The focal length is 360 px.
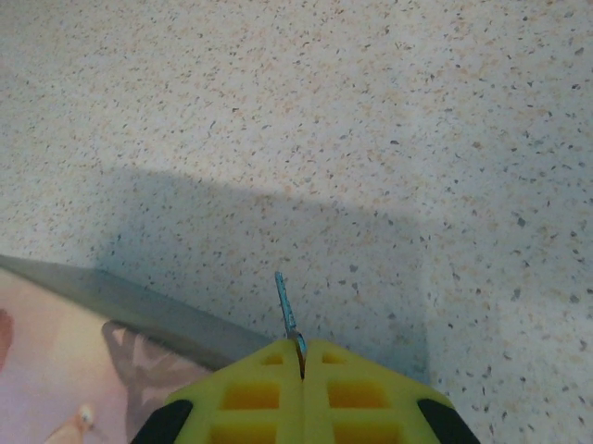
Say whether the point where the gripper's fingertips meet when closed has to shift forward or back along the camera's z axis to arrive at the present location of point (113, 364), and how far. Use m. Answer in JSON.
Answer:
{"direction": "forward", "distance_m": 0.028}

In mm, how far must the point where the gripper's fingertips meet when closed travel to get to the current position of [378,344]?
88

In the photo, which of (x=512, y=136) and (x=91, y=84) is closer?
(x=512, y=136)

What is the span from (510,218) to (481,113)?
0.055 m

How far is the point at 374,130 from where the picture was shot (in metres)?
0.198

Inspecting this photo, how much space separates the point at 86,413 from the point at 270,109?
0.599 ft

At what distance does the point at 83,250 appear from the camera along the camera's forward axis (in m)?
0.265

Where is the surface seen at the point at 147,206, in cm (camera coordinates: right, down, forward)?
(-10.4, -1.3, 25.0)

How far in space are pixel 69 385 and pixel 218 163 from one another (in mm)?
149

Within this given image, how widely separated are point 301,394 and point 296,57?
0.216m

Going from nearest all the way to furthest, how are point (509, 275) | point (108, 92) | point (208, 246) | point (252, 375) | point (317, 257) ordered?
point (252, 375) < point (509, 275) < point (317, 257) < point (208, 246) < point (108, 92)

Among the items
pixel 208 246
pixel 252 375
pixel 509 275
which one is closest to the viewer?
pixel 252 375

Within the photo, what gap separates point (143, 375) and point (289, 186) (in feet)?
0.412

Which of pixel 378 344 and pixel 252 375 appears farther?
pixel 378 344

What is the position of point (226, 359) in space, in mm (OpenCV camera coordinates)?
(-25, 47, 127)

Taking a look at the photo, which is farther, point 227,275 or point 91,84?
point 91,84

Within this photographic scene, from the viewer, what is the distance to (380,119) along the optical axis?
7.80 inches

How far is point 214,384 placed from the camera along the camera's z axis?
0.070 meters

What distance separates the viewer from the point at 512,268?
156 mm

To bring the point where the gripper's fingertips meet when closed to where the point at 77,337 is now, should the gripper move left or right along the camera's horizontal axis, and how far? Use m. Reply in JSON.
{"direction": "left", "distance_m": 0.081}

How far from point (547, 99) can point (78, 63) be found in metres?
0.368

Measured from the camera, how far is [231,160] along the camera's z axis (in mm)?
231

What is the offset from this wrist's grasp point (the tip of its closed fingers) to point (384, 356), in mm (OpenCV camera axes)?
(39, 26, 75)

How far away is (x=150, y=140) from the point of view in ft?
0.872

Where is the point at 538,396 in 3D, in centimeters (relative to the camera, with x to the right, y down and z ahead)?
(9.6, 6.8, 14.2)

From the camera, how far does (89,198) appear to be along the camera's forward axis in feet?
0.909

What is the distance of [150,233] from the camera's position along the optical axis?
0.798ft
